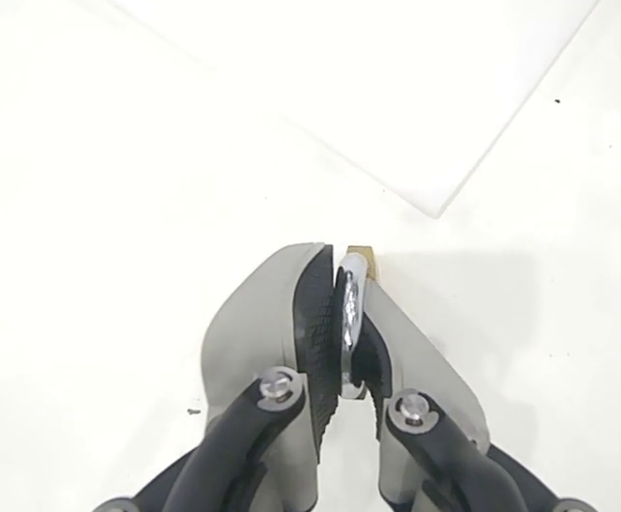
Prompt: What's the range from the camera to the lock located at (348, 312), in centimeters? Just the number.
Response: 11.0

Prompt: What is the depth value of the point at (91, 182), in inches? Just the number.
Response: 7.3

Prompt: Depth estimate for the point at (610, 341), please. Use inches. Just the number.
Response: 5.7

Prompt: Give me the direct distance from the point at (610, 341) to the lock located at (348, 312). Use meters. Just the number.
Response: 0.100

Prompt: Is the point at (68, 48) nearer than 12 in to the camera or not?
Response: yes

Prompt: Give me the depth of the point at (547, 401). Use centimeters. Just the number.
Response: 14.8

